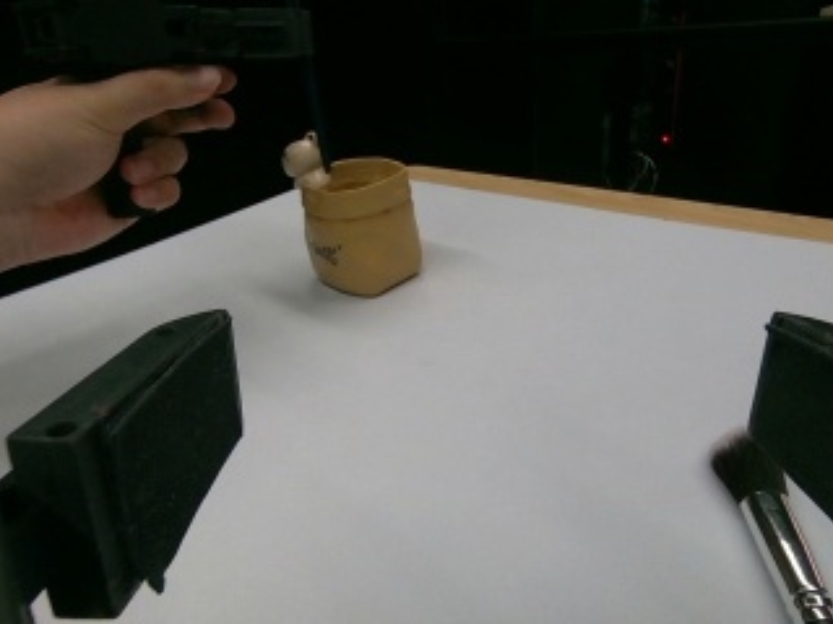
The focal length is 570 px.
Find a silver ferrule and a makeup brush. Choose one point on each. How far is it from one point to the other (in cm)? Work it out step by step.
Silver ferrule: pixel (764, 508), depth ≈ 18.7 cm
Makeup brush: pixel (751, 474), depth ≈ 19.8 cm
Difference in the image plane ≈ 0.8 cm
Depth difference = 19.8 - 18.7 = 1.1 cm
Distance = √(difference in the image plane² + depth difference²) = √(0.8² + 1.1²) = 1.4 cm
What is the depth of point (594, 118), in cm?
158.1
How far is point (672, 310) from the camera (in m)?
0.325
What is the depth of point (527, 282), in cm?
37.9
